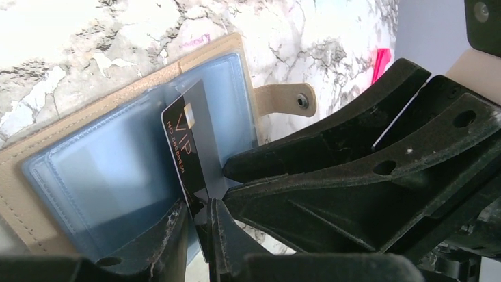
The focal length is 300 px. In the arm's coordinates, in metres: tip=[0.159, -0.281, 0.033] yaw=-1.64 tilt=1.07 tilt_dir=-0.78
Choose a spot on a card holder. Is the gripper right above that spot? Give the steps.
Card holder: pixel (101, 177)
Where the gripper would land: (194, 204)
Error right in the picture ≈ -0.044 m
Error up in the picture ≈ 0.018 m
Picture right, in the arm's axes = (cos(yaw), sin(yaw)) = (cos(-1.64), sin(-1.64)) = (-0.069, -0.998)
Picture up, in the arm's axes = (-sin(yaw), cos(yaw)) = (0.998, -0.069)
Move = error right · picture right + error up · picture up = -0.044 · (-0.069, -0.998) + 0.018 · (0.998, -0.069) = (0.021, 0.043) m
New position = tip + move = (0.159, -0.281) + (0.021, 0.043) = (0.180, -0.238) m
Length of the move = √(0.021² + 0.043²) = 0.048 m
Lined up (within 0.02 m)? 0.048 ≥ 0.02, so no
